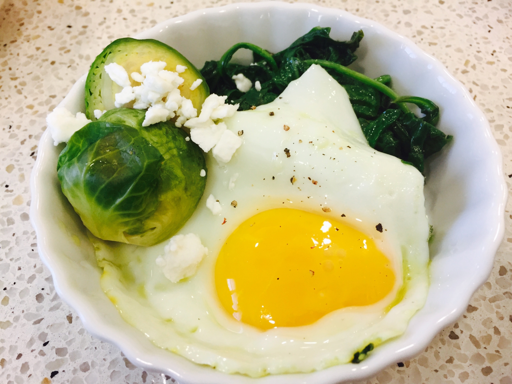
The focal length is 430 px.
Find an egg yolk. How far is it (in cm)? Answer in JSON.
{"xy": [298, 269], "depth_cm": 10.5}
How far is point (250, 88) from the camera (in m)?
0.140
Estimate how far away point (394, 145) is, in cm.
12.5
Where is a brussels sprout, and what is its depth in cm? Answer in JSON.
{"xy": [131, 177], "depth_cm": 9.6}
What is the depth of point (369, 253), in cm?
10.6
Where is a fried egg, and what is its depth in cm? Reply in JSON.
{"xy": [287, 246], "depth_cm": 10.7}
